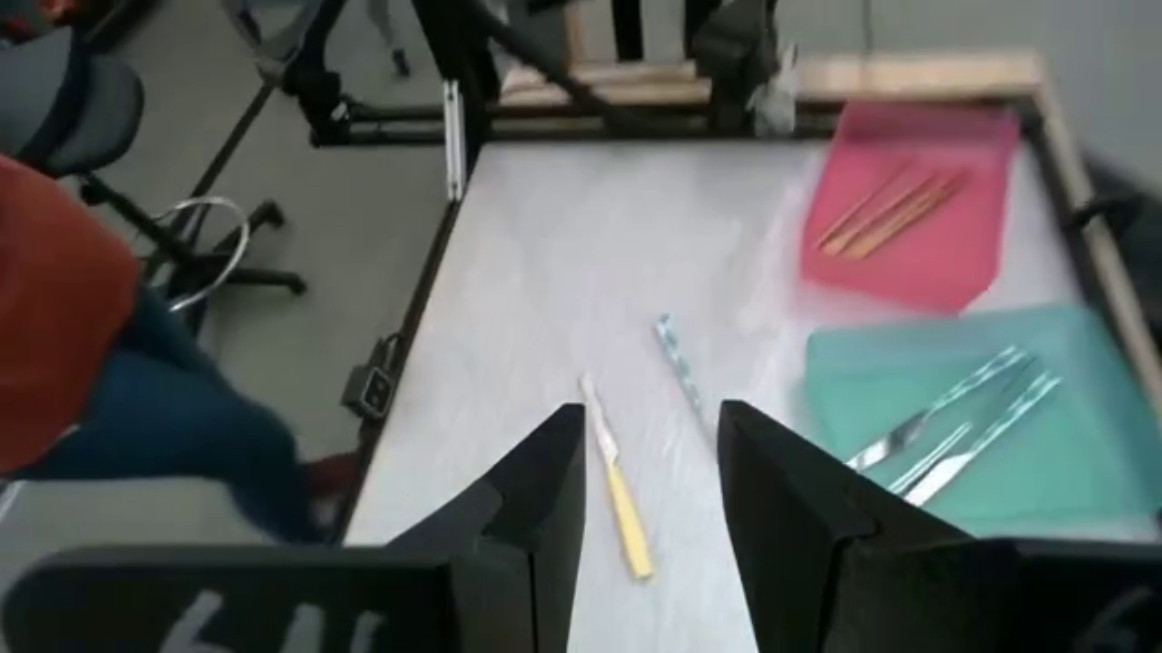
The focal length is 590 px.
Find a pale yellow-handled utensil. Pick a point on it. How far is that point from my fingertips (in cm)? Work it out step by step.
Where the fingertips would meet: at (645, 430), depth ~ 10.9 cm
Pale yellow-handled utensil: at (630, 528), depth ~ 54.3 cm
Forward = object depth - fingertip depth = 54.3 - 10.9 = 43.4 cm
Right of the fingertips ~ 2.9 cm
Down from the fingertips ~ 16.5 cm
Straight-line distance = sqrt(forward**2 + right**2 + down**2) = sqrt(43.4**2 + 2.9**2 + 16.5**2) = 46.5 cm
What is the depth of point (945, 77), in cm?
79.5
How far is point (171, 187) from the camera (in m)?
2.161
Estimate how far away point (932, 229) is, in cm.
67.4
